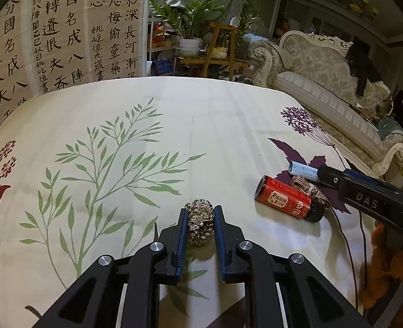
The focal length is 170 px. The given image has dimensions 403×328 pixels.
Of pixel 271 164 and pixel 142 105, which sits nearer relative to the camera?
pixel 271 164

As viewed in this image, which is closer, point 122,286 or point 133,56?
point 122,286

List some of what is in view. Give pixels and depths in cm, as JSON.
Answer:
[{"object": "red can", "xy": [287, 200], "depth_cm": 13.2}, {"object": "crumpled golden ball", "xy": [200, 223], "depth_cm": 11.0}, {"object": "floral tablecloth", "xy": [198, 123], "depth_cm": 22.1}, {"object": "small long box", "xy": [304, 171], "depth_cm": 17.2}]

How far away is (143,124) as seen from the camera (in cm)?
20.7

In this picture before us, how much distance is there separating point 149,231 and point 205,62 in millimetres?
1155

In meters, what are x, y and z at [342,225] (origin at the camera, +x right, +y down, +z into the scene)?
(0.163, 0.068, 0.136)

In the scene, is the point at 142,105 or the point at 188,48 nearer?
the point at 142,105

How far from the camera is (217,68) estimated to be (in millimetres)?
1157

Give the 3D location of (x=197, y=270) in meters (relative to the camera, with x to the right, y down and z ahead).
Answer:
(-0.003, 0.074, 0.103)

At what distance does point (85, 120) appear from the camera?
204 mm

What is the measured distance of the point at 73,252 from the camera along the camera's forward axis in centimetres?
9.2

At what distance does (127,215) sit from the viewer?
0.124m

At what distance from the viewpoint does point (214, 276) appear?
0.102m

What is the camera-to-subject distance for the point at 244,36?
98.3 centimetres

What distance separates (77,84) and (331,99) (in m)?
1.806

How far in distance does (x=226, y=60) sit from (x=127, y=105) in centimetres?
108.9

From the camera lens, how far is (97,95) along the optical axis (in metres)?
0.259

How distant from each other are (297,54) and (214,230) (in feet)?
7.257
